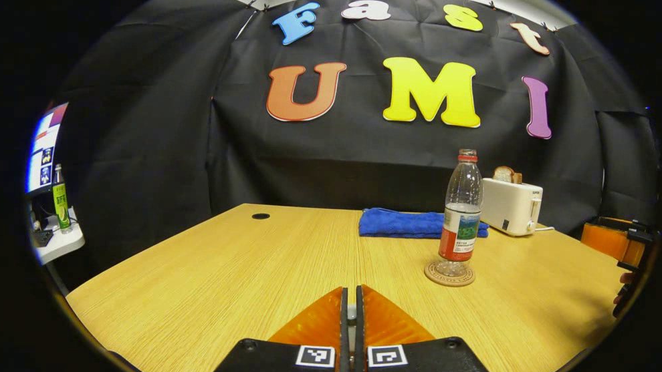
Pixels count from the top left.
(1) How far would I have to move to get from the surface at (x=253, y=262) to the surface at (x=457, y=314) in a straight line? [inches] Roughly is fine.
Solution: 12 inches
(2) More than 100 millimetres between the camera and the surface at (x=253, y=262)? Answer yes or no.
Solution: yes
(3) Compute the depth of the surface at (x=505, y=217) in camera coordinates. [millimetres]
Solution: 415 millimetres
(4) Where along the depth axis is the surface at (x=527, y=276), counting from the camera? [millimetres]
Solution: 205 millimetres
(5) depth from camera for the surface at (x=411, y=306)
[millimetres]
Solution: 201 millimetres
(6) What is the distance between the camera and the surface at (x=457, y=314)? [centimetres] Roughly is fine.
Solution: 17 centimetres
